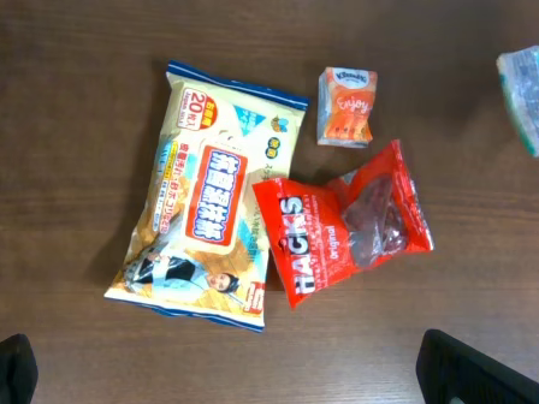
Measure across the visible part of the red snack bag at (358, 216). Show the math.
True span ≈ 12.3 cm
Edges: (271, 246), (417, 197)
Span in pixels = √((417 - 271)² + (246 - 197)²) = 154 px
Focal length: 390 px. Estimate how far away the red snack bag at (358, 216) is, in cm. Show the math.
Depth = focal length · true span / span in pixels = 390 · 12.3 / 154 = 31.1 cm
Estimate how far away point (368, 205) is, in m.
0.334
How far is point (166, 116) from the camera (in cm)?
35.4
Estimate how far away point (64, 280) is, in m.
0.344
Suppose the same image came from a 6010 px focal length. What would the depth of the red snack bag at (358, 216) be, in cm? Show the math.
Depth = focal length · true span / span in pixels = 6010 · 12.3 / 154 = 480.0 cm
